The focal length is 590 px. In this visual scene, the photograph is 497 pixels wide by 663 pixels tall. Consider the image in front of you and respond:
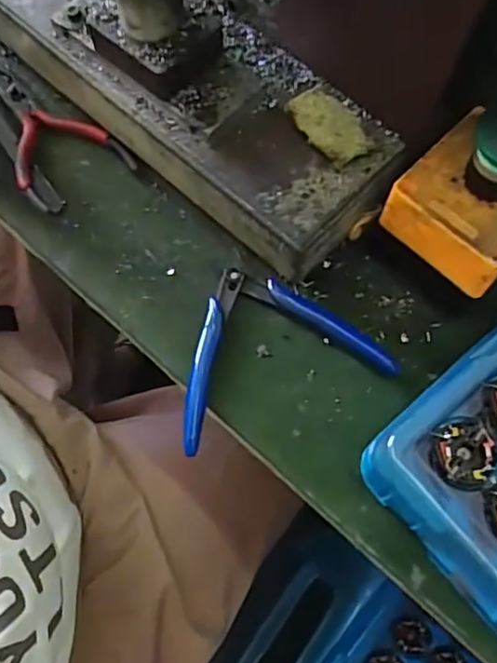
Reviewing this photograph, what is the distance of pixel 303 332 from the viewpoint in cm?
34.7

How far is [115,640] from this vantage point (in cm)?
44.5

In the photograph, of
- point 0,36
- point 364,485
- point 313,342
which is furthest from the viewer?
point 0,36

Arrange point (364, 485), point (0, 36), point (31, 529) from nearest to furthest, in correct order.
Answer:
point (31, 529) → point (364, 485) → point (0, 36)

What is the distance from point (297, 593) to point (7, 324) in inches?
20.59

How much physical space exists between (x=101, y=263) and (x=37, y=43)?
147mm

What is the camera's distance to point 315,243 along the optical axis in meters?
0.322

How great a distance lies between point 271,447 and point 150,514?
200mm

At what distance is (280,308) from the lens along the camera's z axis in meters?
0.350

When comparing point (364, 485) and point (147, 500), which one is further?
point (147, 500)

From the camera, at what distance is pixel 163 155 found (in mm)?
354

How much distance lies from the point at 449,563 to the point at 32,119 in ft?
1.205

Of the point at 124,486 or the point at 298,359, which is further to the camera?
the point at 124,486

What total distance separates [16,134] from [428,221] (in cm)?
27.1

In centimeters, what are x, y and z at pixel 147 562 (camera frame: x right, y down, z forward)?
(-8.0, 18.4, 46.2)

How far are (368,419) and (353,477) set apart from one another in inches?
1.33

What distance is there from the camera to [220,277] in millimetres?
356

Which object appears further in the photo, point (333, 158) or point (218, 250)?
point (218, 250)

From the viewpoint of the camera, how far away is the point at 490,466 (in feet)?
0.939

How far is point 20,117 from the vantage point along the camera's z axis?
39.6 cm

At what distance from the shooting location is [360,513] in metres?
0.308

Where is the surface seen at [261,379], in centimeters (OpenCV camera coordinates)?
(0.7, 2.8, 33.8)

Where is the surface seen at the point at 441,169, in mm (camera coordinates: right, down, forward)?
(101, -84, 314)
